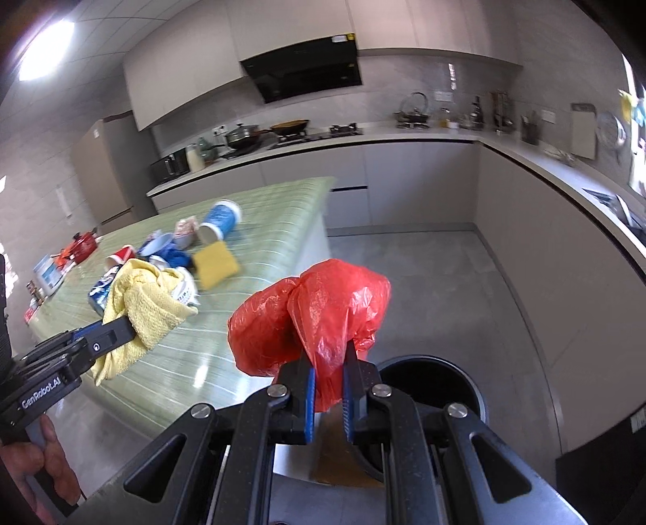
Of the red plastic bag near <318, 311> and the round black trash bin near <436, 383>, the one nearer the lens is the red plastic bag.
Of the surface at <275, 433> and the surface at <492, 270>, the one nearer the lens is the surface at <275, 433>.
The red plastic bag near <318, 311> and the round black trash bin near <436, 383> are 0.42 m apart.
In camera coordinates, the surface at <193, 144> has a depth of 1.67 m.
Looking through the camera, the surface at <457, 251> is about 1.64 m away.
Along the camera's viewing axis, the surface at <466, 122> is 1.47 m out.
The depth of the surface at <286, 83> is 1.57 m.
